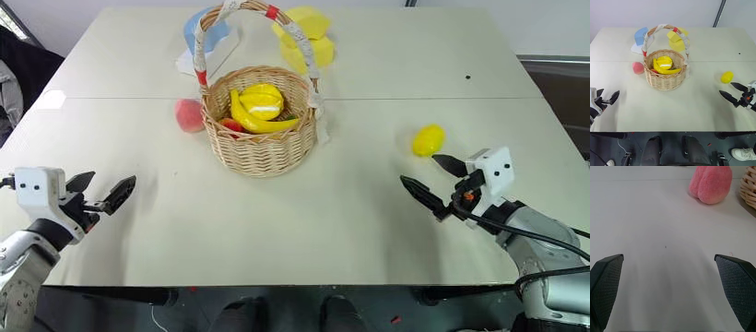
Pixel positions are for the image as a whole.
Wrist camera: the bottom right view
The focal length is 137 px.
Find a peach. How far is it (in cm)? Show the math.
Location: (711, 183)
Opposite edges: (689, 185), (730, 185)
Apparent size = 730 - 689 = 41 px
Real size ≈ 6.4 cm
Distance = focal length * real size / apparent size = 137 * 6.4 / 41 = 21.4 cm
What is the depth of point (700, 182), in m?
0.212
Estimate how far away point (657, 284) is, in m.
0.126
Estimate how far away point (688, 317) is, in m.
0.106
